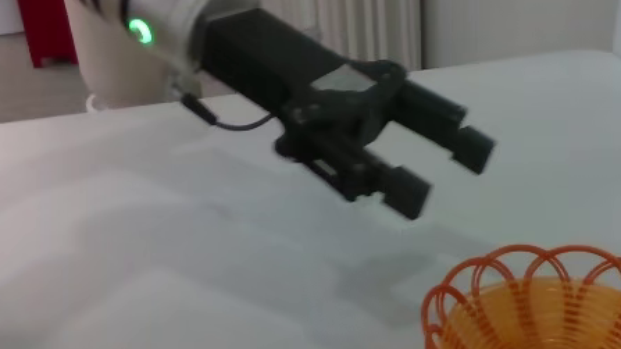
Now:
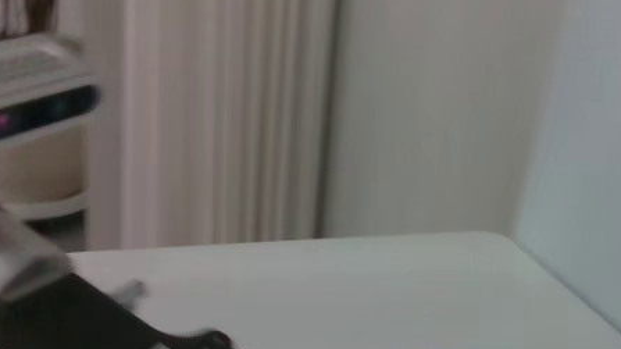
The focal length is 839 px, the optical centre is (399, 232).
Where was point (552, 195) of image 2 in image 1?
out of view
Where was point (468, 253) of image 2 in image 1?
[566, 71]
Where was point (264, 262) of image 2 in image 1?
hidden
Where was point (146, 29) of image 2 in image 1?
out of view
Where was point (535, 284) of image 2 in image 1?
out of view
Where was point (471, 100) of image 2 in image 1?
out of view
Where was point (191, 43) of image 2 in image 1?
out of view
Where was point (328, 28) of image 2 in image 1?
out of view
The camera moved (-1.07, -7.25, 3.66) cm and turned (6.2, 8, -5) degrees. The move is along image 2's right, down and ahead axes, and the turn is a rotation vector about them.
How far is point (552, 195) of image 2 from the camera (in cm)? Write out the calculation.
Same point in image 1: out of view, so can't triangulate
Depth by eye: about 74.1 cm
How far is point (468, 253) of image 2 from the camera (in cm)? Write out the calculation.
Same point in image 1: (566, 71)
Lens distortion: small
Corrected for the turn = (566, 71) rotated by (-6.2, -8, 5) degrees = (454, 175)
Disparity in y = 175 - 253 = -78 px
Pixels from centre = 175 - 232 = -57 px
Depth = (focal length * move down - pixels from centre * move ahead) / disparity = (839 * (-7.25) - (-57) * 3.66) / (-78) = (-6082.75 - (-208.62)) / (-78) = -5874.13 / (-78) = 75.3 cm
